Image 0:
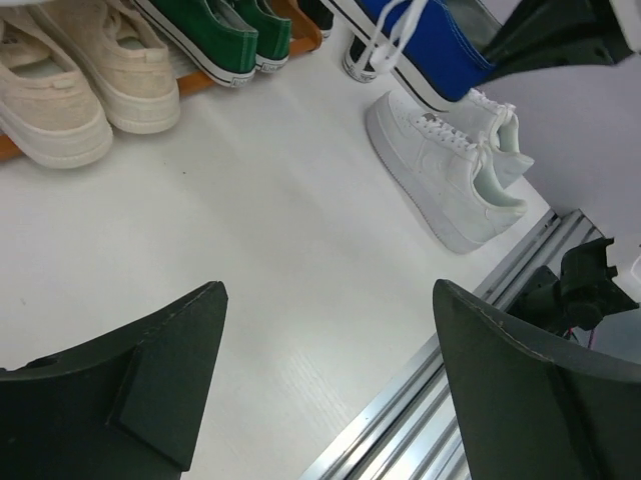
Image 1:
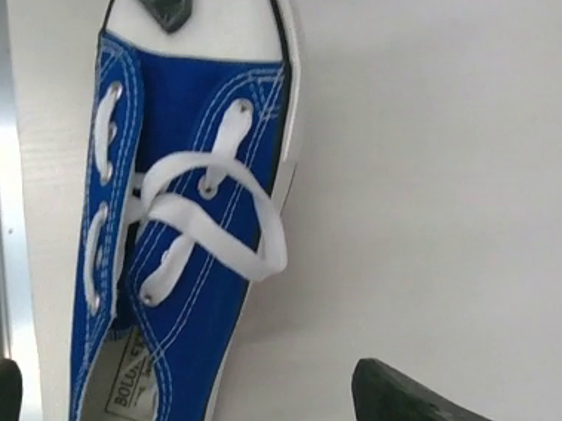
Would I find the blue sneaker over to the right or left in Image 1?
left

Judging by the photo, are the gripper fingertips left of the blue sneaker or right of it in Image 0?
left

